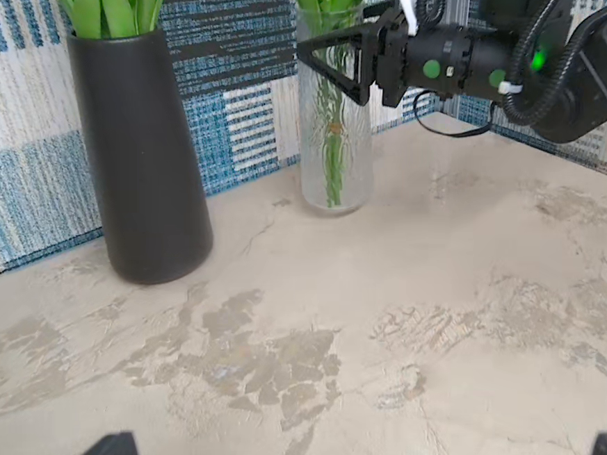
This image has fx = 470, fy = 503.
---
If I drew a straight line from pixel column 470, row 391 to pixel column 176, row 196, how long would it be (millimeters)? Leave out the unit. 294
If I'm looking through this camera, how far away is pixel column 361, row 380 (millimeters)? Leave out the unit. 364
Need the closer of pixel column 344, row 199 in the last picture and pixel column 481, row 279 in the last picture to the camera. pixel column 481, row 279 in the last picture
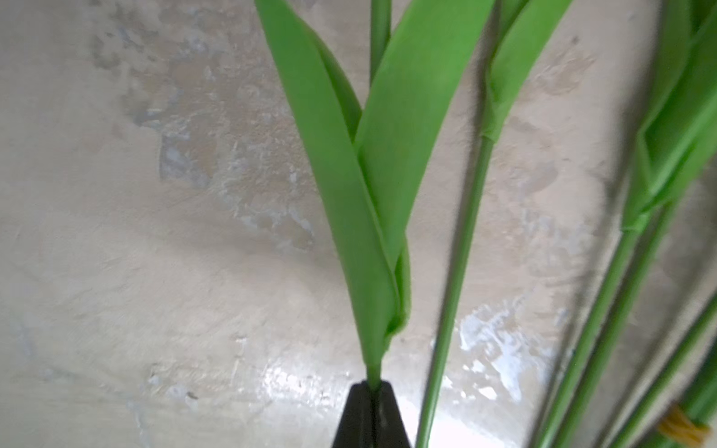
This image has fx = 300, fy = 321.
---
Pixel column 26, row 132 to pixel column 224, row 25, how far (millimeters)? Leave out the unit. 92
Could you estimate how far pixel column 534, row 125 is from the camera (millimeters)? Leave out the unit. 127
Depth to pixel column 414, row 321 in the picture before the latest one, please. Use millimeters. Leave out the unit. 408
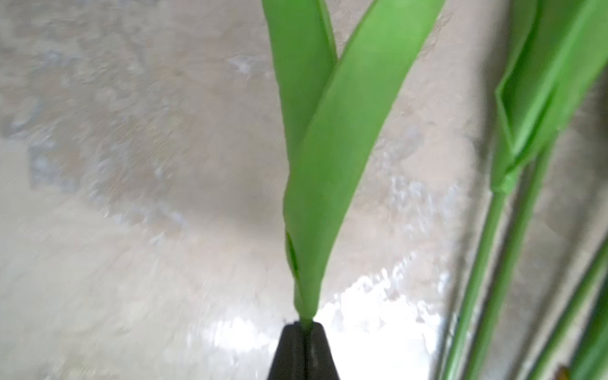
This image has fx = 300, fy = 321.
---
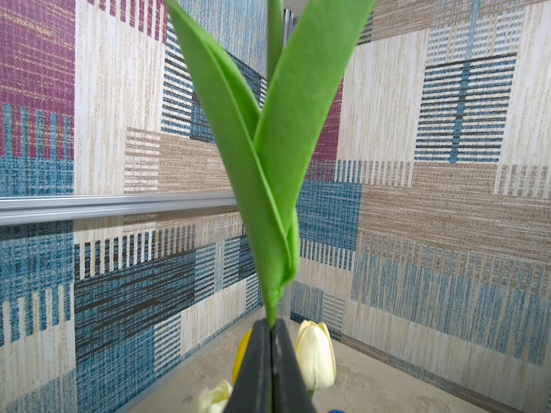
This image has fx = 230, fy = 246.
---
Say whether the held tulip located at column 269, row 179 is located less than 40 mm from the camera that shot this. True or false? false
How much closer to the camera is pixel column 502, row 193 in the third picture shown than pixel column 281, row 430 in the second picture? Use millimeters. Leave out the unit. 21
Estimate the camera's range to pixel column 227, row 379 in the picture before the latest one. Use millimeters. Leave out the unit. 144
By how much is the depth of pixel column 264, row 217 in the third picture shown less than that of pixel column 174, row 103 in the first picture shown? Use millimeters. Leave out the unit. 283
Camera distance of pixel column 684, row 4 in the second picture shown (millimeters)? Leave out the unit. 112
